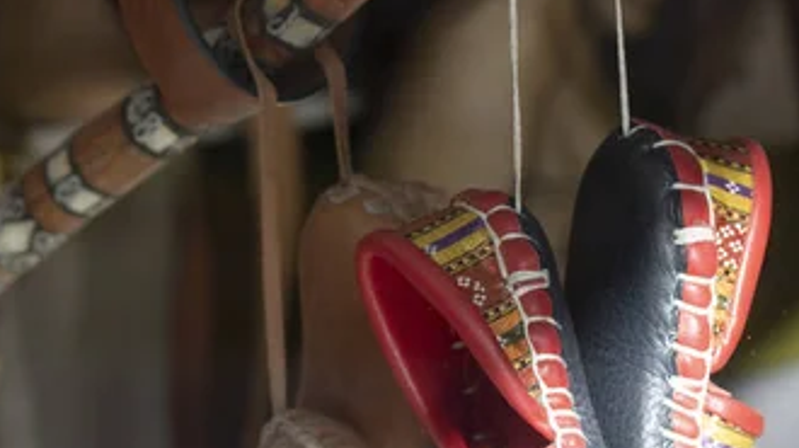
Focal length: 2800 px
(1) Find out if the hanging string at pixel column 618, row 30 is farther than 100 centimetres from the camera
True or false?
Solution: false
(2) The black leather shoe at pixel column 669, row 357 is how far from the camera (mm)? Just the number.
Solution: 496
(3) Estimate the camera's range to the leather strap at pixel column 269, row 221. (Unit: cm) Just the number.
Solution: 58
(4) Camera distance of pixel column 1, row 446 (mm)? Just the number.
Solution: 650
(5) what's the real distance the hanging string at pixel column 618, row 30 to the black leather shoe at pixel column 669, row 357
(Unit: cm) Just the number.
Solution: 9
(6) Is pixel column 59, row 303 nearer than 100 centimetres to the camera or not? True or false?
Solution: true
